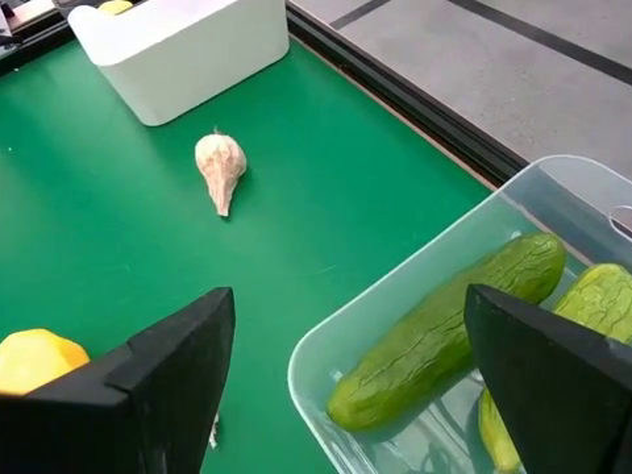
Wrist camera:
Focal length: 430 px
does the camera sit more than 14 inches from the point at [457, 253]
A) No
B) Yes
A)
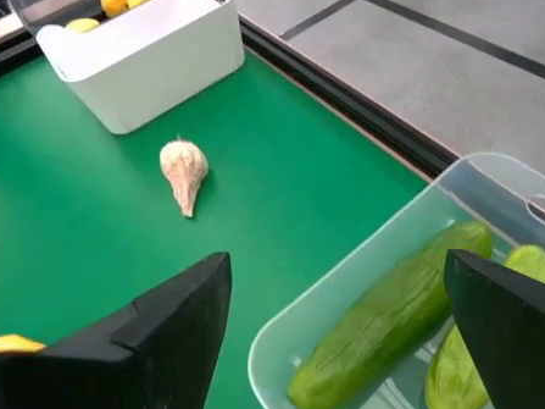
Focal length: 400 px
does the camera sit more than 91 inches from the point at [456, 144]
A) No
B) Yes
A)
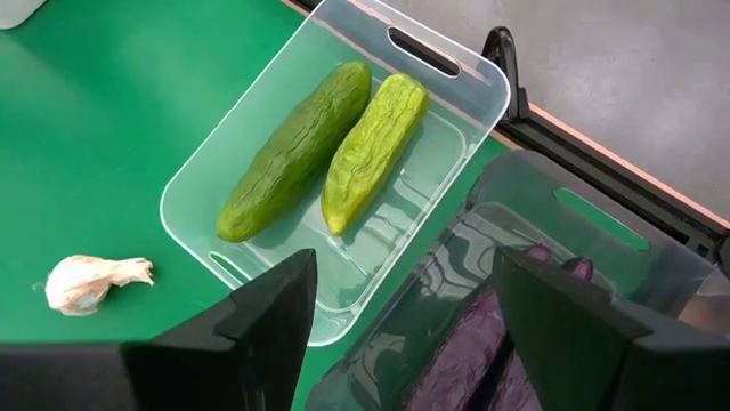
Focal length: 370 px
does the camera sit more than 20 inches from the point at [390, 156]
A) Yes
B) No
B)
